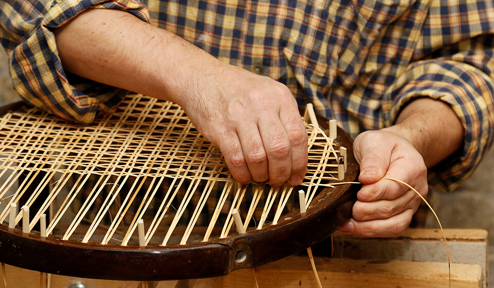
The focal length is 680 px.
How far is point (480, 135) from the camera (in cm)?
105.7
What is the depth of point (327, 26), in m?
1.09
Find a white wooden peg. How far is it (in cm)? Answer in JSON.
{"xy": [25, 219], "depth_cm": 74.3}
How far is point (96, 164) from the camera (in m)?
0.86
